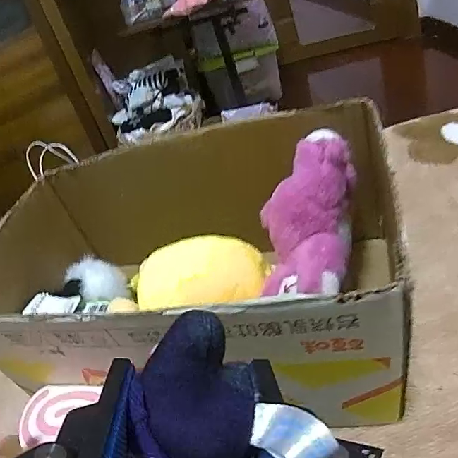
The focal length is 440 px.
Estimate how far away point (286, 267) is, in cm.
21.5
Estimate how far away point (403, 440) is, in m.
0.190
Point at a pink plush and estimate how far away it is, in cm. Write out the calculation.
Location: (316, 217)
Endpoints: (260, 212), (350, 212)
Apparent size = 350 - 260 = 90 px
Real size: about 4.7 cm
Distance from the camera = focal length * real size / apparent size = 440 * 4.7 / 90 = 23.0 cm
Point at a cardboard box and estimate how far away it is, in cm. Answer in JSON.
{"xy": [98, 342], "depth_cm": 19.0}
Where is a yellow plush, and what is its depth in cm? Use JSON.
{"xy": [200, 269], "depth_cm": 24.3}
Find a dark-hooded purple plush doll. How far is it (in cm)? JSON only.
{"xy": [200, 428], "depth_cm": 8.8}
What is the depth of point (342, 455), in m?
0.077
